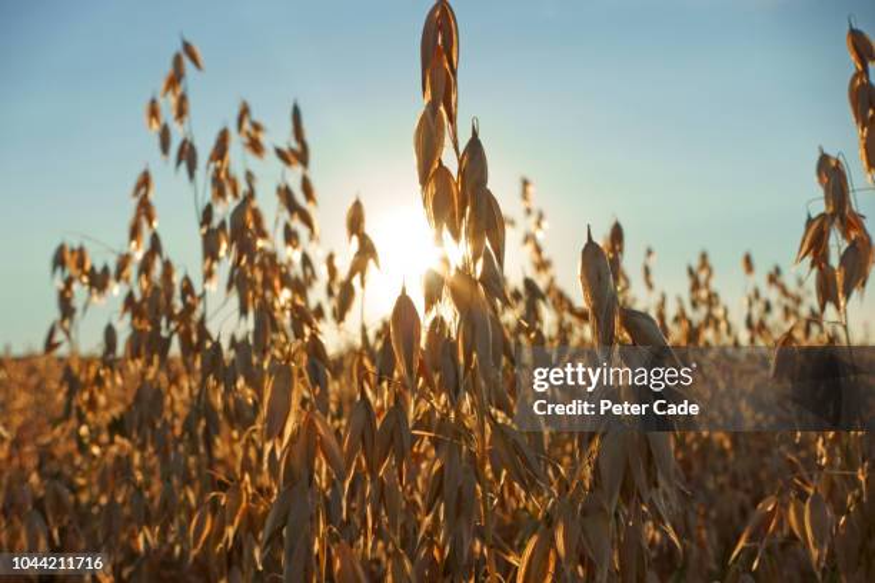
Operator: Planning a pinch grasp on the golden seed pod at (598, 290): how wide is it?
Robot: Just about 0.6 cm.
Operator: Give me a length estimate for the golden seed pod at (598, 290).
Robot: Roughly 2.3 cm at its longest.
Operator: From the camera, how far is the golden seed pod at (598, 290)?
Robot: It's roughly 23.0 cm from the lens.
